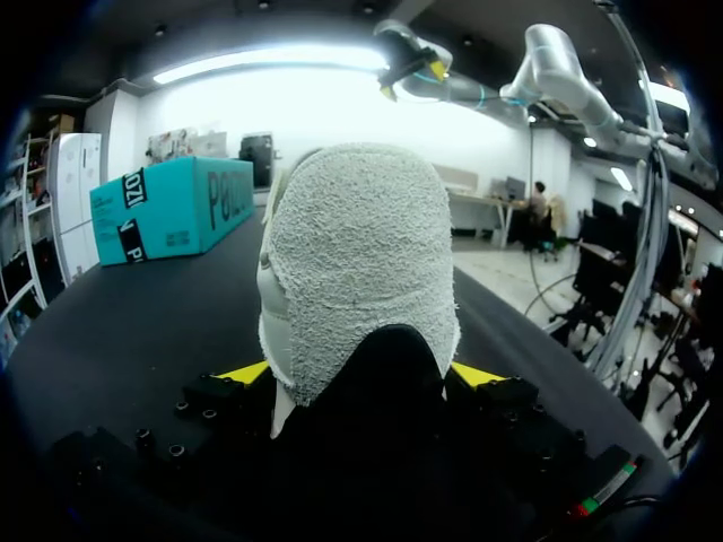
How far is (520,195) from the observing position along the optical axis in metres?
3.487

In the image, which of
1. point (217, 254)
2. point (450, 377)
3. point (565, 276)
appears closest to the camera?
point (450, 377)

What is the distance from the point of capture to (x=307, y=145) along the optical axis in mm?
2599

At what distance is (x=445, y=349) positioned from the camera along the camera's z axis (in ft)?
0.239

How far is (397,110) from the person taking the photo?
2.695 m

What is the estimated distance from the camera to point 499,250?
10.600ft

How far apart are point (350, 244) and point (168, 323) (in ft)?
0.664

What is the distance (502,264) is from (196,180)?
10.128 ft

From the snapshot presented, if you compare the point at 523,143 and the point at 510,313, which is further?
the point at 523,143

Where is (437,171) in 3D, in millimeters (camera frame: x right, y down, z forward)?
(1115, -1574, 3175)

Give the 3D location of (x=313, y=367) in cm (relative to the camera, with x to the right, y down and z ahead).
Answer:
(-1.5, 2.7, 6.7)

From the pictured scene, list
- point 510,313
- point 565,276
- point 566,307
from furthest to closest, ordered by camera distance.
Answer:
point 565,276 → point 566,307 → point 510,313

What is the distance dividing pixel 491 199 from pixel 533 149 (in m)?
1.952

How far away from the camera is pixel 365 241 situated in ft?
0.198

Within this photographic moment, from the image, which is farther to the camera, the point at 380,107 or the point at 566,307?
the point at 380,107

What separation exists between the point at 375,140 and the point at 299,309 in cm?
328.9

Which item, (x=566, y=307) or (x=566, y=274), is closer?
(x=566, y=307)

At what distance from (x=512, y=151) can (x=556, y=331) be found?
425.2 centimetres

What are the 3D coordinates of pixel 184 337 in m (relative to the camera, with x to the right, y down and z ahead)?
(-0.142, 0.048, 0.147)

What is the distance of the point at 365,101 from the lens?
254.2cm

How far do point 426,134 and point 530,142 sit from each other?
8.637ft

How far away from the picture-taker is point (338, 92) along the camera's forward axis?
2.401m

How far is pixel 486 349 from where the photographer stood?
158 mm
